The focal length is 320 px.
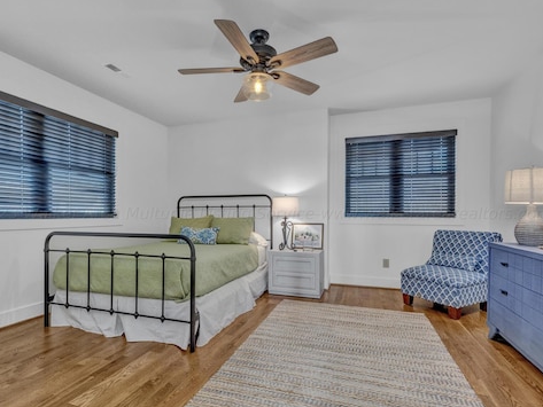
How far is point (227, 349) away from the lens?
2463mm

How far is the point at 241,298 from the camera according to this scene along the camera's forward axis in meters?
3.32

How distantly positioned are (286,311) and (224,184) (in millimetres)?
2329

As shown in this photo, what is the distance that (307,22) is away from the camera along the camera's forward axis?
7.99ft

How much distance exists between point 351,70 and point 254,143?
6.33 feet

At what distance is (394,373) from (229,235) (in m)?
2.52

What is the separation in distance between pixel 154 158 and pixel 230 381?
3876mm

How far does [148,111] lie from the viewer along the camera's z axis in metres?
4.51

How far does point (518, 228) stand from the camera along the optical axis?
2.61 meters

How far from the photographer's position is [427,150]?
4.44 metres

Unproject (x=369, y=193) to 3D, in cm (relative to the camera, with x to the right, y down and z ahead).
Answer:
(140, -14, 467)

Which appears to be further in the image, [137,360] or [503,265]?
[503,265]

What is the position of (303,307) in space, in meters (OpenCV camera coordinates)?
(0.35, 1.18, 3.55)

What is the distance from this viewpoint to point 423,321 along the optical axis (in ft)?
10.4

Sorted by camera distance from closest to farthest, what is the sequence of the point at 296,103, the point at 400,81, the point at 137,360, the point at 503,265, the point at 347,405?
the point at 347,405
the point at 137,360
the point at 503,265
the point at 400,81
the point at 296,103

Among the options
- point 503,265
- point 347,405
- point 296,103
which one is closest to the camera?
point 347,405

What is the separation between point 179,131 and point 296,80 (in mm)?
3070

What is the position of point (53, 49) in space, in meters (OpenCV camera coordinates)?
(-1.96, -1.37, 2.79)

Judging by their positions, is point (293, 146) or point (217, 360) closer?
point (217, 360)

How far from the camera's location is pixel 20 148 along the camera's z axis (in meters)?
3.03

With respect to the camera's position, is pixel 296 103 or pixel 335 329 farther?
pixel 296 103

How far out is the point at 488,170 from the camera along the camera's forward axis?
13.8ft

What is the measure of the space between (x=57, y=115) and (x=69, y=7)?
1509 millimetres
